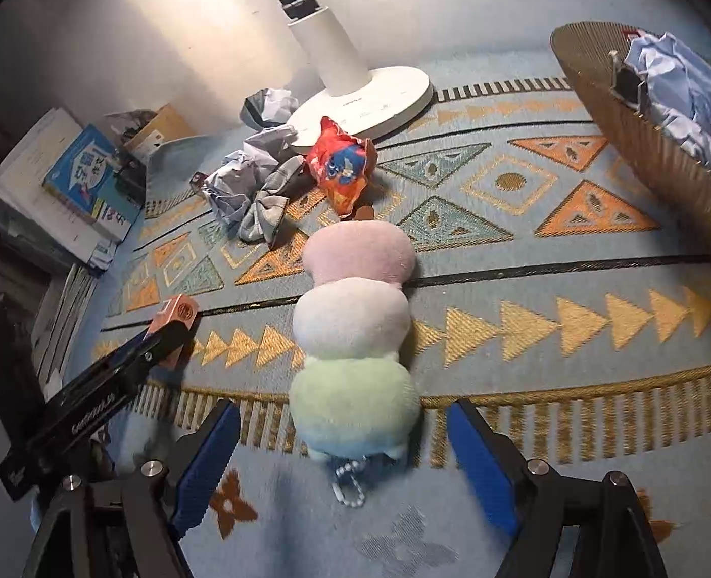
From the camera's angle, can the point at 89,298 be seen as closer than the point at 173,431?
No

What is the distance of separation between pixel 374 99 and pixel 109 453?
16.64 inches

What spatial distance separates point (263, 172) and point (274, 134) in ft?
0.130

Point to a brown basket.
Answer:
(641, 134)

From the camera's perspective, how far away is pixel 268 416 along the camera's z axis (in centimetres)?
15.4

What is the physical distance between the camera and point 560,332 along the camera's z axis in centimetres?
11.6

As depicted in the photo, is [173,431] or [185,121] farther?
[185,121]

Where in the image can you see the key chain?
(349, 482)

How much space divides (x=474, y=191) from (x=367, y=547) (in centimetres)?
19.8

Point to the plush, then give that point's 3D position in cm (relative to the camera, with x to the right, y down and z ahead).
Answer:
[356, 337], at (0.0, 1.9, 12.1)

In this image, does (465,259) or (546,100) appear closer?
(465,259)

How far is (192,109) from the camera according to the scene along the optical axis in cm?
38.8

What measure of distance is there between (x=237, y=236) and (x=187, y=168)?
0.834ft

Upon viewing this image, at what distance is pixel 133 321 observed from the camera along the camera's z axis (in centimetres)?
28.2

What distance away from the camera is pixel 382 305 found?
12.6 cm

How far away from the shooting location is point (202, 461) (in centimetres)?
7.2

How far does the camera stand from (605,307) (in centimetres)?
11.1

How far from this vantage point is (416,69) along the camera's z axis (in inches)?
10.49

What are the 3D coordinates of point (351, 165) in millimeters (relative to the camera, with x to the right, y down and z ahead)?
(-2, -81, 193)

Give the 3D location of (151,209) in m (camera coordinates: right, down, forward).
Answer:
(-0.316, -0.133, 0.405)
